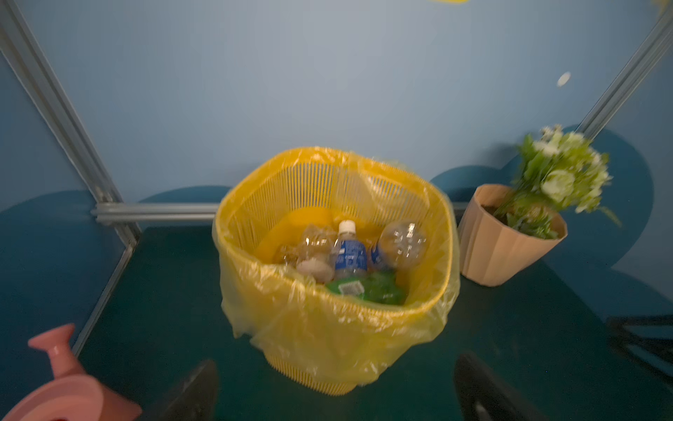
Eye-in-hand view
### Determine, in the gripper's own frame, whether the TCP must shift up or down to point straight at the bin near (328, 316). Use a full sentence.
In the tool frame, the vertical direction toward the bin near (328, 316) is down.

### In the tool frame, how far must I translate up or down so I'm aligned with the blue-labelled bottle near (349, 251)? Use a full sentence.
The up/down offset of the blue-labelled bottle near (349, 251) from the tool axis, in the gripper's own frame, is 11.8 cm down.

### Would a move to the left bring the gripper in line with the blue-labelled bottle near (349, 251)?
No.

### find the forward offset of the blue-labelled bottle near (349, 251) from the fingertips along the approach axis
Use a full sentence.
The forward distance from the fingertips along the approach axis to the blue-labelled bottle near (349, 251) is 27.2 cm.

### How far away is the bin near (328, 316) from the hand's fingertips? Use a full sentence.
The bin near (328, 316) lies roughly 9.8 cm from the fingertips.

